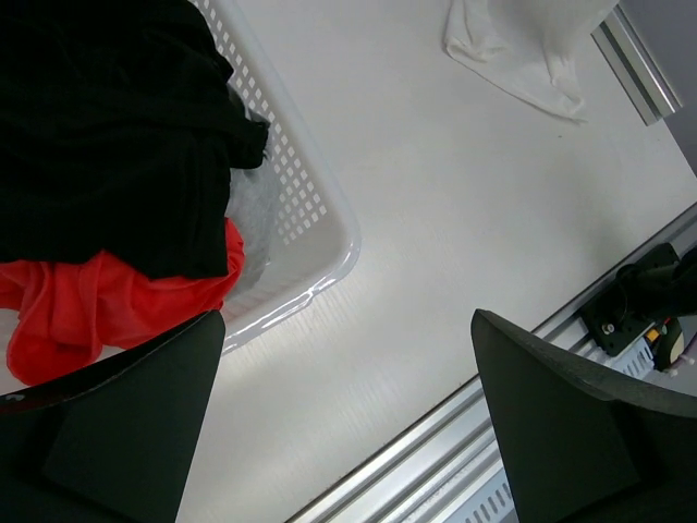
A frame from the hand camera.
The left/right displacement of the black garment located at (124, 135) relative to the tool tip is 4.5 inches left.
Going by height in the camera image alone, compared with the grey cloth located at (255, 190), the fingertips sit lower.
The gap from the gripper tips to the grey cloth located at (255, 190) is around 8.0 inches.
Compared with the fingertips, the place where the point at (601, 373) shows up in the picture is lower.
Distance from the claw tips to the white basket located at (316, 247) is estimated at 7.8 inches.
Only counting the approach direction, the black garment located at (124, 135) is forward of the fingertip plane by 4.3 inches.
